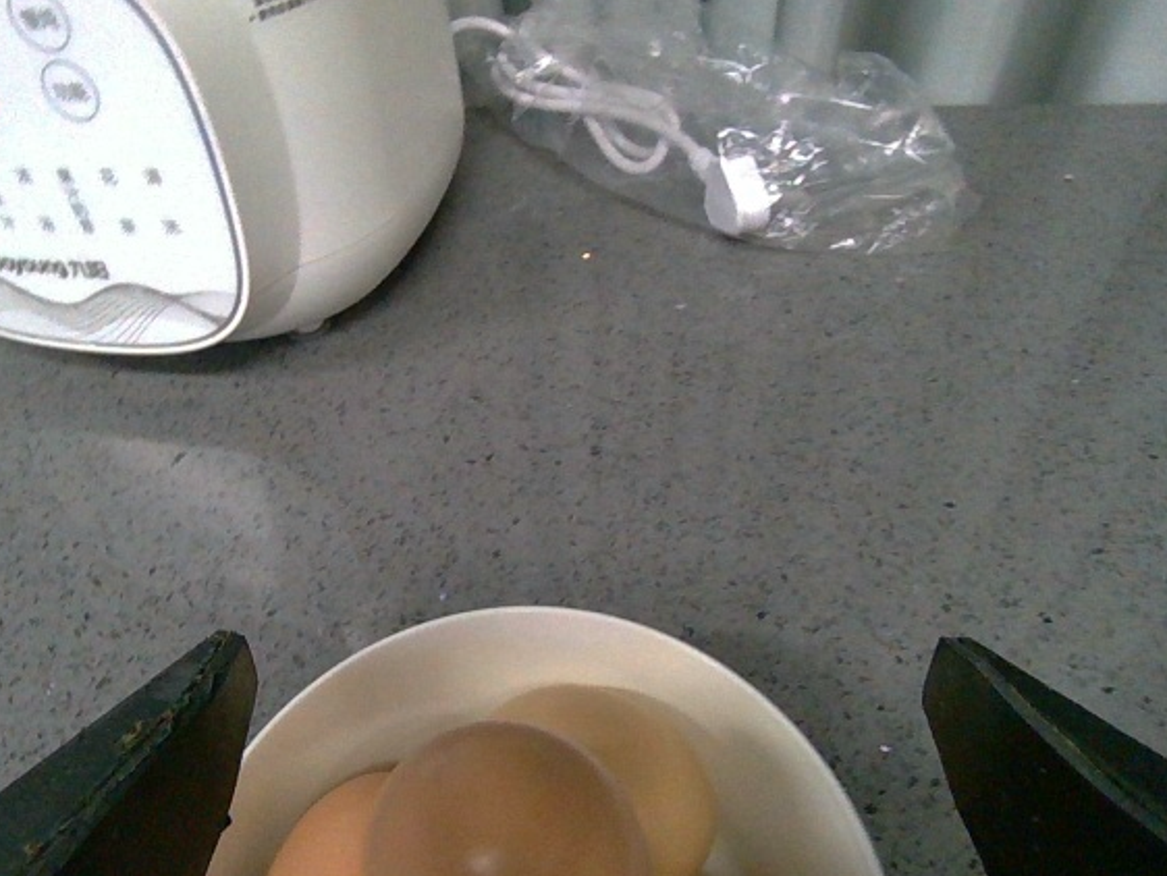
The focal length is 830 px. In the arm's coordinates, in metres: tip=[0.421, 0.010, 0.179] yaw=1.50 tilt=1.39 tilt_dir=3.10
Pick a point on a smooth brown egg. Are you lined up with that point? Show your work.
Smooth brown egg: pixel (505, 847)
Where the gripper would land if lowered straight down: (579, 742)
Error right in the picture ≈ -0.010 m
Error up in the picture ≈ -0.015 m
Picture right, in the arm's axes = (cos(yaw), sin(yaw)) = (cos(1.50), sin(1.50)) = (0.071, 0.997)
Picture up, in the arm's axes = (-sin(yaw), cos(yaw)) = (-0.997, 0.071)
Move = error right × picture right + error up × picture up = -0.010 × (0.071, 0.997) + (-0.015) × (-0.997, 0.071) = (0.014, -0.011) m
Target = tip + move = (0.421, 0.010) + (0.014, -0.011) = (0.435, -0.001) m
Length of the move = √(0.014² + (-0.011)²) = 0.018 m
Lined up (within 0.02 m)? 0.018 < 0.02, so yes
